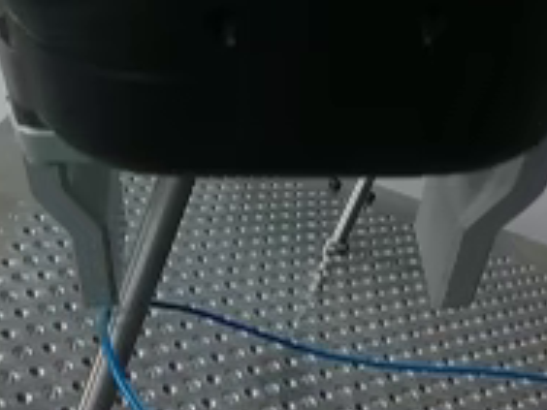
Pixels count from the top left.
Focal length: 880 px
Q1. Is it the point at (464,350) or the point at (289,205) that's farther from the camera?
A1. the point at (289,205)

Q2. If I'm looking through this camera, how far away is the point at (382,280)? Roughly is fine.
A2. 611 millimetres

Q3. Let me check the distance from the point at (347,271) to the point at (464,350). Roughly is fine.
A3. 92 millimetres

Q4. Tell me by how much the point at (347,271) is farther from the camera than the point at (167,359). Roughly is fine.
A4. 167 millimetres

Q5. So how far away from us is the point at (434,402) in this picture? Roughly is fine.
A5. 492 millimetres

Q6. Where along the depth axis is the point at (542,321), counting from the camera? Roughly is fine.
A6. 645 millimetres

